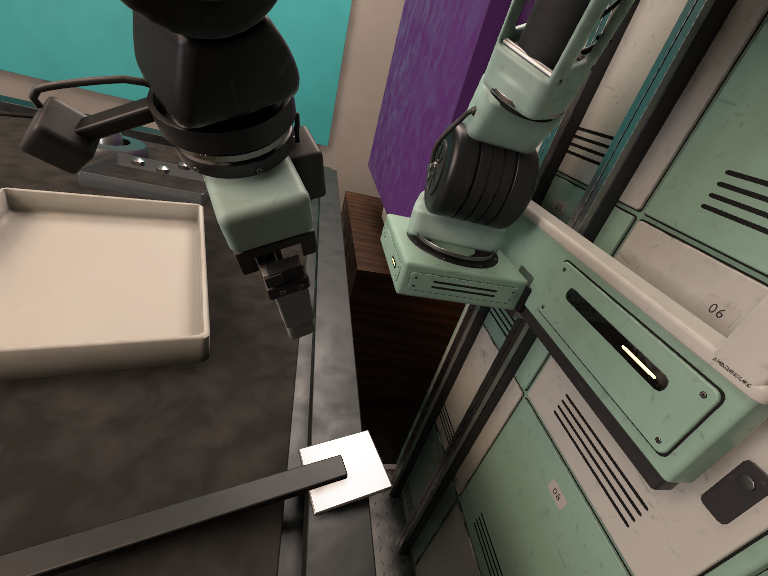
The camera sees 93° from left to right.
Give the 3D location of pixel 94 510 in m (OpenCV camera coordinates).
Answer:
(-0.250, 0.192, 0.314)

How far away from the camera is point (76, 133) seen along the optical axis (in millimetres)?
179

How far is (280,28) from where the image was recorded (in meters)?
1.874

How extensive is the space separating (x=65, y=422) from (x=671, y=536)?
600mm

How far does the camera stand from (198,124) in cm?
15.7

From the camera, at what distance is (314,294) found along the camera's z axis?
67.6 cm

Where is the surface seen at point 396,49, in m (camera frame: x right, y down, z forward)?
(0.048, -0.925, 1.411)

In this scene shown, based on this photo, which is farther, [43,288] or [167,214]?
[167,214]

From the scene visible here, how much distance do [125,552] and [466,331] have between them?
58.2cm

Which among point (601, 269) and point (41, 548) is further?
point (601, 269)

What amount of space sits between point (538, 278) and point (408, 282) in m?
0.173

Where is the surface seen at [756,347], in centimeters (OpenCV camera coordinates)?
(25.2, 4.0, 24.7)

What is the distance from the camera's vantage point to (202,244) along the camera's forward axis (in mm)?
644

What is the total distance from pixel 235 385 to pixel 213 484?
12.7cm

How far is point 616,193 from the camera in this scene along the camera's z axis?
441 millimetres

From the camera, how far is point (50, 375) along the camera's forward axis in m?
0.407

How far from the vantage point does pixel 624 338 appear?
342 mm

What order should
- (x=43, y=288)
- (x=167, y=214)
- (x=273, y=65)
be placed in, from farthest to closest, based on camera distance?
(x=167, y=214)
(x=43, y=288)
(x=273, y=65)

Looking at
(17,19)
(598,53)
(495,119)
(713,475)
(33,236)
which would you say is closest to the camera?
(713,475)

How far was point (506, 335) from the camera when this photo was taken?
0.635 m

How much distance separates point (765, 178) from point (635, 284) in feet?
0.420

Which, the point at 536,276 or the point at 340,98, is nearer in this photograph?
the point at 536,276

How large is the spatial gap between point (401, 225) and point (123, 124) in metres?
0.409
